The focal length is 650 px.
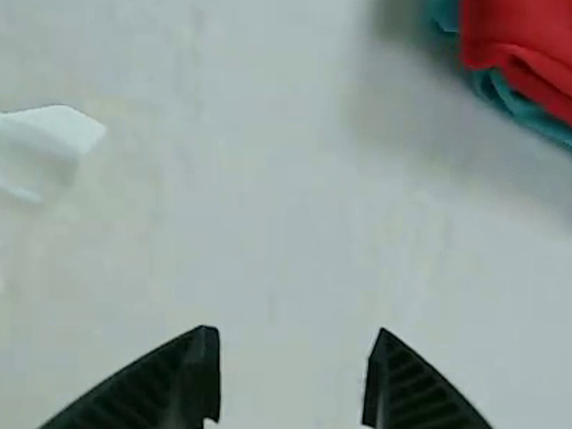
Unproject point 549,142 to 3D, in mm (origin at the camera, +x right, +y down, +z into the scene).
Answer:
(106, -29, 271)

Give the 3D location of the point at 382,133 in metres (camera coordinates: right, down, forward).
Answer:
(0.037, -0.031, 0.257)

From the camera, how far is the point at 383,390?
4.47 inches

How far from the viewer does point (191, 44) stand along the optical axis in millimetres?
246

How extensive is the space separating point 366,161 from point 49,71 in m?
0.121

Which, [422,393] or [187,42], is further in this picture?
[187,42]

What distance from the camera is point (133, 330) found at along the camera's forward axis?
0.230m

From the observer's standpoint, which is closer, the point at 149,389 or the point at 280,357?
the point at 149,389

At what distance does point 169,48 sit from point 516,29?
11.9 centimetres

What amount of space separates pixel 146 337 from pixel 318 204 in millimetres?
81

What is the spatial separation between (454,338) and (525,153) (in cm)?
8.0

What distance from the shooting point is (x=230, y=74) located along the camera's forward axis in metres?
0.247

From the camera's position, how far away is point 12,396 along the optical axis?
8.62 inches

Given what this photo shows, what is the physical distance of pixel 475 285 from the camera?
0.845 ft

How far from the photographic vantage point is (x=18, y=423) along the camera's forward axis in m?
0.218

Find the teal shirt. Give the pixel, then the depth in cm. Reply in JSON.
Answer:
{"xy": [530, 110], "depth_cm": 25.3}

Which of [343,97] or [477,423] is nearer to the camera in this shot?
[477,423]

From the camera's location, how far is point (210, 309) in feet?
0.774
